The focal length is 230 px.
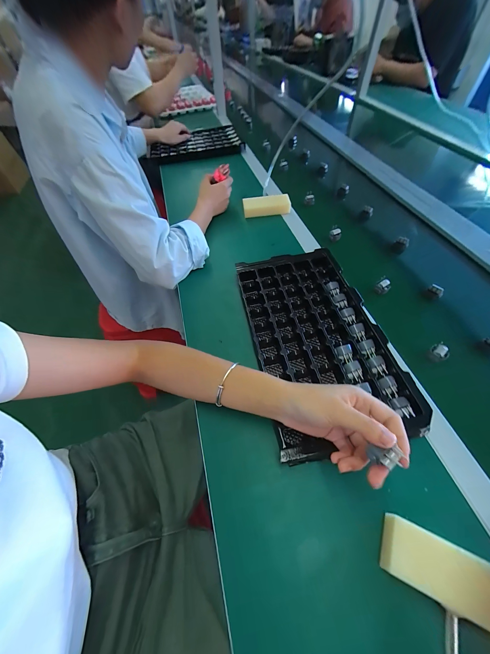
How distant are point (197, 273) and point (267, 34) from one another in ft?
7.810

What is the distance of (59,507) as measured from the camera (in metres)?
0.219

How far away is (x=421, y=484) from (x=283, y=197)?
0.628 m

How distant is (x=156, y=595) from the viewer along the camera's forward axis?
0.331m

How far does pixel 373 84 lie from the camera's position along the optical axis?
1.191 m

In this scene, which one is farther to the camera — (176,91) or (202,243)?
(176,91)

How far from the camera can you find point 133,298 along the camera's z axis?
0.714 m

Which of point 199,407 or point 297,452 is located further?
point 199,407

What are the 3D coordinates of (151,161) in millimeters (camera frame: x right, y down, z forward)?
(-335, -592, 834)

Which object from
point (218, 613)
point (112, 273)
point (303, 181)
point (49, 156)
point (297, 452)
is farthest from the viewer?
point (303, 181)

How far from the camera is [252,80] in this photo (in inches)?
63.75

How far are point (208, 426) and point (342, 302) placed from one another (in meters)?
0.305

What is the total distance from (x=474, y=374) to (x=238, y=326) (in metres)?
0.413

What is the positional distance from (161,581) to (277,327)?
1.368 feet

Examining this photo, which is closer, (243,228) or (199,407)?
(199,407)

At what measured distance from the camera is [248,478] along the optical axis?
0.981 ft

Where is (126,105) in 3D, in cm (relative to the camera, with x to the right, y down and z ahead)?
(-50.7, -94.8, 100.2)

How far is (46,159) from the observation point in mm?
408

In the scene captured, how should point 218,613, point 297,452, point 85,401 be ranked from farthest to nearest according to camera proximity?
point 85,401, point 218,613, point 297,452

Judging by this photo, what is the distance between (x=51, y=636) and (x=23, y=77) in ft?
2.560

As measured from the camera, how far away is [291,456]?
283 mm

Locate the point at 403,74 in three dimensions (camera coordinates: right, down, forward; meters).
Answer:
(0.767, -1.219, 1.127)

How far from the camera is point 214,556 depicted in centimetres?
36.9
